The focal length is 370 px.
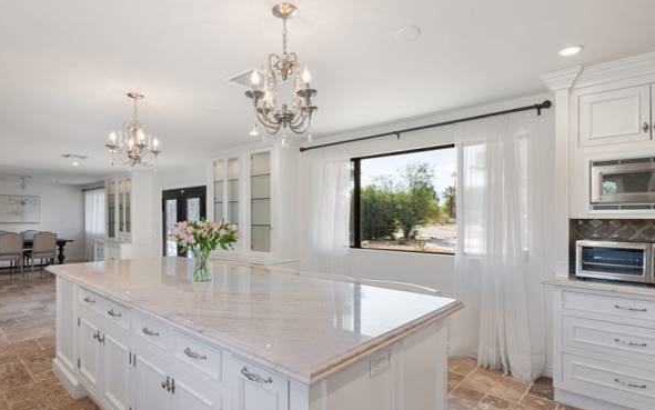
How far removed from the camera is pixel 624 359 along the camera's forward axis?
100 inches

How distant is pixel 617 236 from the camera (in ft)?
9.84

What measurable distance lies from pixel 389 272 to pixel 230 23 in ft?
10.2

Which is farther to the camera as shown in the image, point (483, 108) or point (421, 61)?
point (483, 108)

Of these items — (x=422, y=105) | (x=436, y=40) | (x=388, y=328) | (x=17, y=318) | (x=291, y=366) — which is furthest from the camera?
(x=17, y=318)

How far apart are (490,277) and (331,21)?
2.61 m

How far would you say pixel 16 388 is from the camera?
2.61m

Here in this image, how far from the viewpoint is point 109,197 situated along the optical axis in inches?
331

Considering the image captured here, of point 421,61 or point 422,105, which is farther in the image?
point 422,105

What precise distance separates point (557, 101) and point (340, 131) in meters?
2.22

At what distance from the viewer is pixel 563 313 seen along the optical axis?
2772mm

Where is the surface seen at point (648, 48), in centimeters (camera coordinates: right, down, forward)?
(198, -96, 250)

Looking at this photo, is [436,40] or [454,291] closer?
[436,40]

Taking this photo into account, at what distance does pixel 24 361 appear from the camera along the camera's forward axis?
3.10 metres

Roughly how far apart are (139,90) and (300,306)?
7.52 feet

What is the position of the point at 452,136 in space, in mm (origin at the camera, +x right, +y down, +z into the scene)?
(1227, -677, 3817)

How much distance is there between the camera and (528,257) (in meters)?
3.31

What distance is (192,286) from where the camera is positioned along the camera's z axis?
227 centimetres

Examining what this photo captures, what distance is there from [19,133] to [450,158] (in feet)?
16.5

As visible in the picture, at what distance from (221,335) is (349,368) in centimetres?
49

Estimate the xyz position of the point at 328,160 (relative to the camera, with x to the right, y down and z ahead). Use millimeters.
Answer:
(-13, -547, 4654)

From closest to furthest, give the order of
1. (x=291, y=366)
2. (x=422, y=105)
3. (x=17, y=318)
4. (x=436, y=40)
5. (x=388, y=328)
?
(x=291, y=366)
(x=388, y=328)
(x=436, y=40)
(x=422, y=105)
(x=17, y=318)

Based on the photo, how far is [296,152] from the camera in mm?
4922
